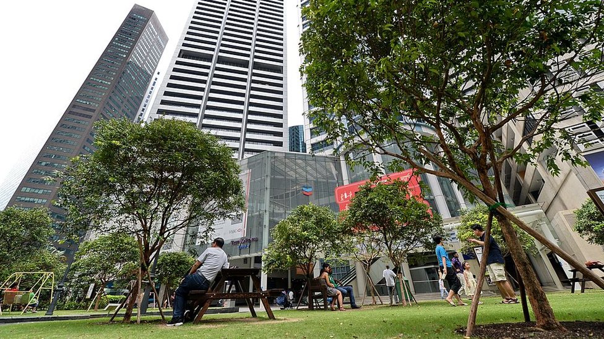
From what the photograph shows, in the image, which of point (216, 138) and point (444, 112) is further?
point (216, 138)

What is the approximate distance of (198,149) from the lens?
7.19m

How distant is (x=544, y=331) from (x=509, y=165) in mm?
33111

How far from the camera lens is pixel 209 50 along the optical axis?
2648 inches

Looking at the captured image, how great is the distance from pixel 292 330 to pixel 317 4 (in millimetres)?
5590

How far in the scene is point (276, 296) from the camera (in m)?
5.55

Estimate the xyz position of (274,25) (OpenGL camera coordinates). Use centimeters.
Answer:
(-833, 4380, -7875)

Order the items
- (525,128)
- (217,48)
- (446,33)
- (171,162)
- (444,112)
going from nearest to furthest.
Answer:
(446,33) → (444,112) → (171,162) → (525,128) → (217,48)

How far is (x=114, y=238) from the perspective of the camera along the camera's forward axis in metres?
7.56

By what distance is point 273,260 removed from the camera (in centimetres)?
1310

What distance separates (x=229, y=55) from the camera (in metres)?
67.9

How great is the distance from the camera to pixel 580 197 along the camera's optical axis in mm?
16422

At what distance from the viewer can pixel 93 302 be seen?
2244cm

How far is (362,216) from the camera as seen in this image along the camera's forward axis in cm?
1098

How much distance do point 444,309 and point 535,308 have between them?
4.11 metres

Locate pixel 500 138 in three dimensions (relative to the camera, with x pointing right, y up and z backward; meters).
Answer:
(21.37, 3.33, -28.05)

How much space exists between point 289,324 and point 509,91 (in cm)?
536

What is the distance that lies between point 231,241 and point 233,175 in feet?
59.5

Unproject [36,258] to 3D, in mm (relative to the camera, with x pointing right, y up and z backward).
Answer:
(-17755, -5953, -17391)

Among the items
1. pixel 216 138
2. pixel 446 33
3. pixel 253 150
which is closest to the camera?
pixel 446 33

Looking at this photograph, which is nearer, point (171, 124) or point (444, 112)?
point (444, 112)

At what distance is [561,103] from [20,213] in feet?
81.2

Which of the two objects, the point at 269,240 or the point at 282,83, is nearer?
the point at 269,240
